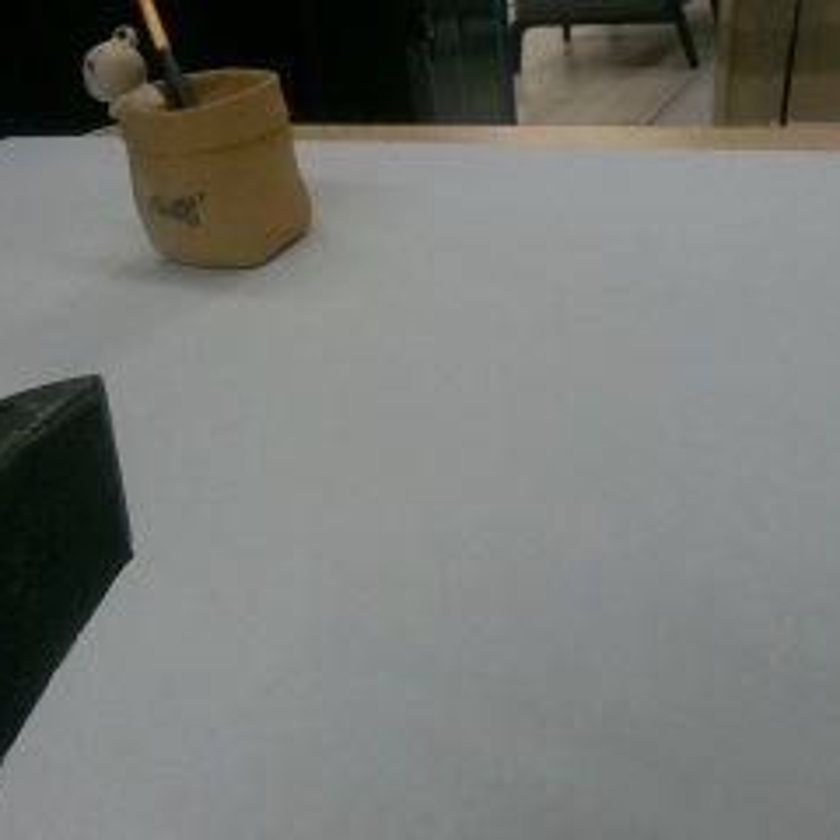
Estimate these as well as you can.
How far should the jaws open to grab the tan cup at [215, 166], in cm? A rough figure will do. 8 cm
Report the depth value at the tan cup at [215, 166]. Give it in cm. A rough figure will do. 34 cm
